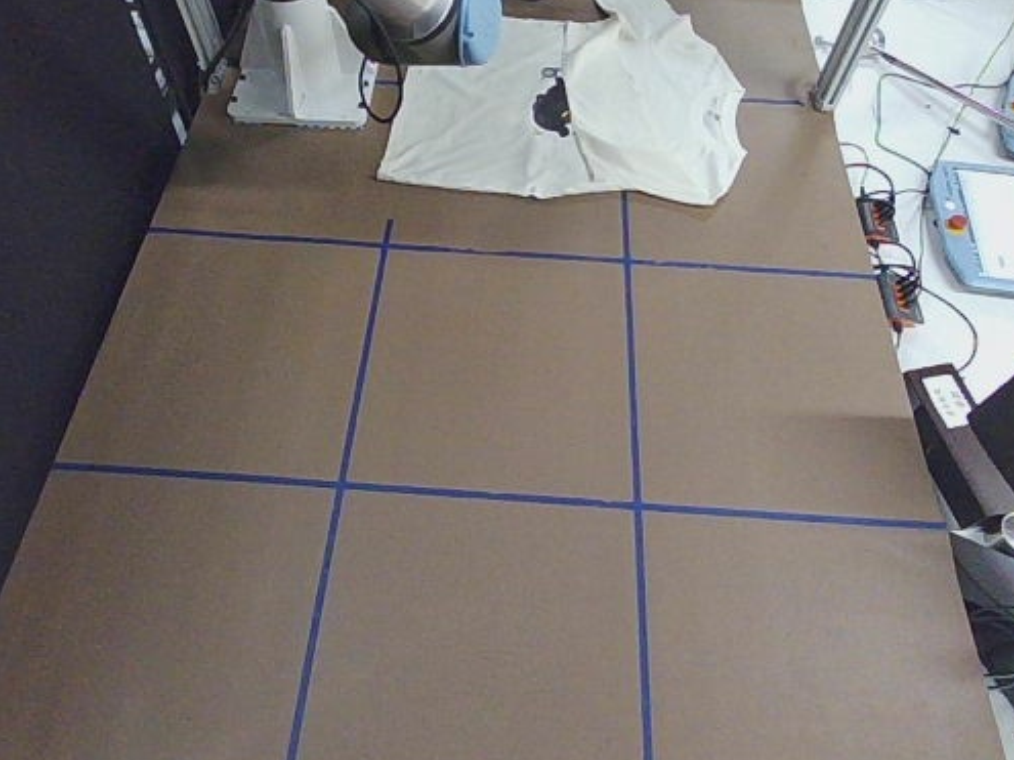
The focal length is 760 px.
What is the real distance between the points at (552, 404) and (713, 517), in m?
0.26
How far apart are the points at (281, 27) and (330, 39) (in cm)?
9.2
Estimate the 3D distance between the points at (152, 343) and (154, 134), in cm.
42.7
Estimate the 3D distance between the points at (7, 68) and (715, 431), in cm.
104.1
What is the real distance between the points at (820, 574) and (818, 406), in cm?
23.6
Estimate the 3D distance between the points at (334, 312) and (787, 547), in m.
0.72
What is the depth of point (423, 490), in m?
1.02
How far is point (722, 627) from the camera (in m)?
0.92
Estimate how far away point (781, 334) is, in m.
1.16
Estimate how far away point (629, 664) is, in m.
0.90
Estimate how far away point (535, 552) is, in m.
0.97
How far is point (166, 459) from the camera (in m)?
1.04
